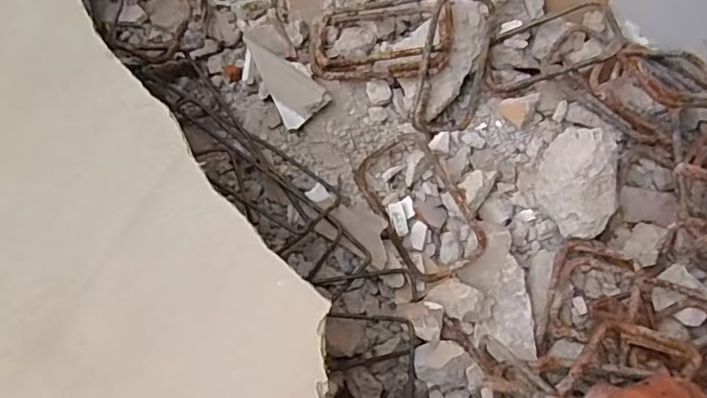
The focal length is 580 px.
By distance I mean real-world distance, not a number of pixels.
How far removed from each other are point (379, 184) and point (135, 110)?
0.27 metres

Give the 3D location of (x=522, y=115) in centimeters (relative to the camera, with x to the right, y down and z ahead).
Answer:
(18.6, -9.2, 63.0)

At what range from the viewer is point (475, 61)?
63.5cm

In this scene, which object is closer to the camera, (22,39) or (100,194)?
(100,194)

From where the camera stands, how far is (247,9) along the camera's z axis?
0.66 meters

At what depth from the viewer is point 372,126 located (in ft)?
2.09

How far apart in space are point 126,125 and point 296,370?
0.21m

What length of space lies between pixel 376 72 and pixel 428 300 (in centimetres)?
25.4

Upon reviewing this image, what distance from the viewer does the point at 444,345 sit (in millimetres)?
537

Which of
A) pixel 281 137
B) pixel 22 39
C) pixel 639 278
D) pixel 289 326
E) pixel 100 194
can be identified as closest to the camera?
pixel 289 326

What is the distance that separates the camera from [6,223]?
0.42 metres

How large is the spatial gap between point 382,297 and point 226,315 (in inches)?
8.67

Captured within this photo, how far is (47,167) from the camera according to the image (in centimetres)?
42.9

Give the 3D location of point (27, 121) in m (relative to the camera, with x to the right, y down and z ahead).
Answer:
(-0.241, -0.058, 0.442)

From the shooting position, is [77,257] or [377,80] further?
[377,80]

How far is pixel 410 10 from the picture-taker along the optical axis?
68.6 cm

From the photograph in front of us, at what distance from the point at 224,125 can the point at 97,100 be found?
0.569 feet

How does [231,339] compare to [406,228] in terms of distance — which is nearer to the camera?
[231,339]

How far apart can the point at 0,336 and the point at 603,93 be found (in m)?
0.57

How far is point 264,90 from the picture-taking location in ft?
2.05

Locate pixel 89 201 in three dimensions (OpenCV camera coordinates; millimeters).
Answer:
(-184, 1, 418)

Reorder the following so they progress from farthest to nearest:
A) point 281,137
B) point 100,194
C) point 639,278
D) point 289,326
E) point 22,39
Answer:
point 281,137 > point 639,278 > point 22,39 > point 100,194 > point 289,326

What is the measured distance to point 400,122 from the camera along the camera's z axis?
64.4cm
